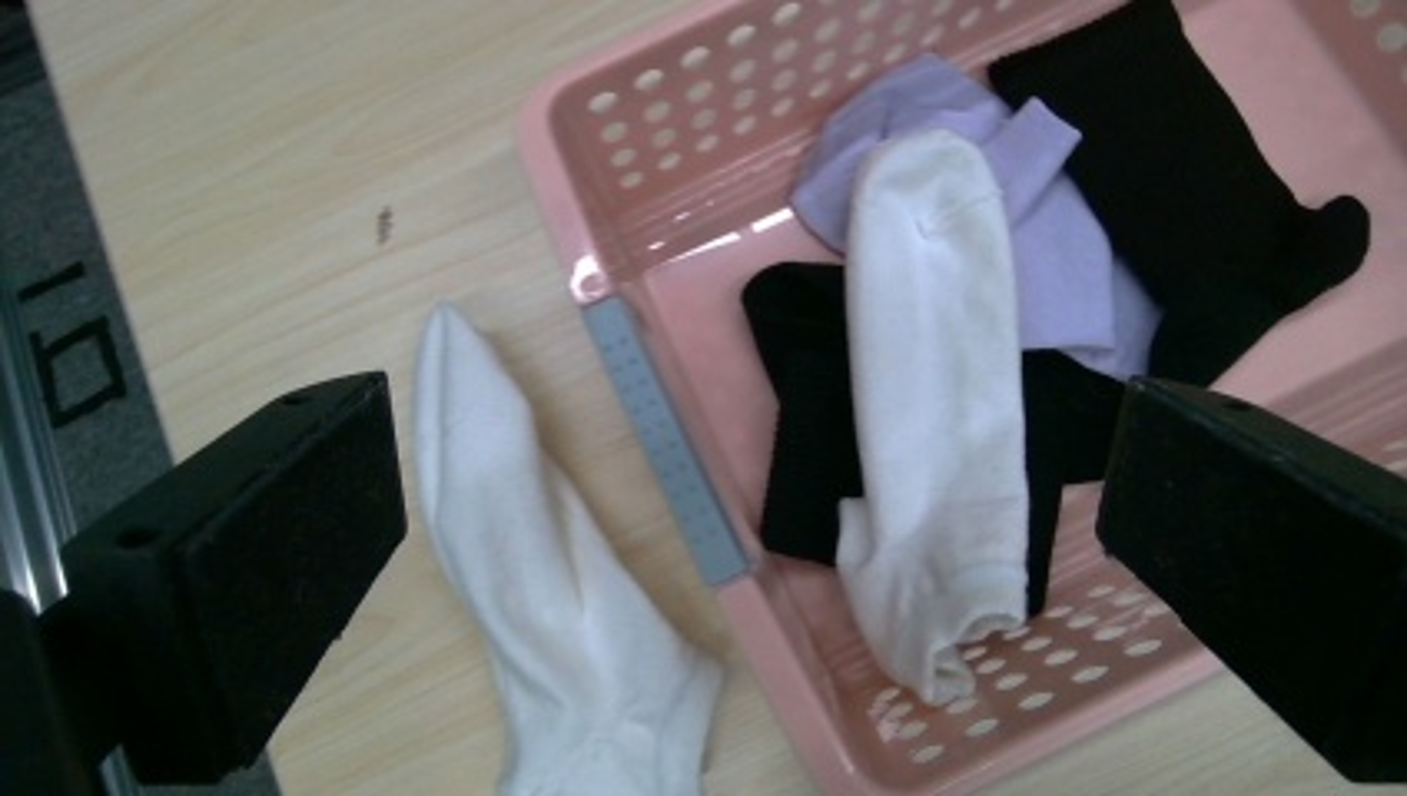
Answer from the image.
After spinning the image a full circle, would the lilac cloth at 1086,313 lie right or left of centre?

right

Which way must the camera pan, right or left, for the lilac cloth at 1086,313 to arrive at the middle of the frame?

right

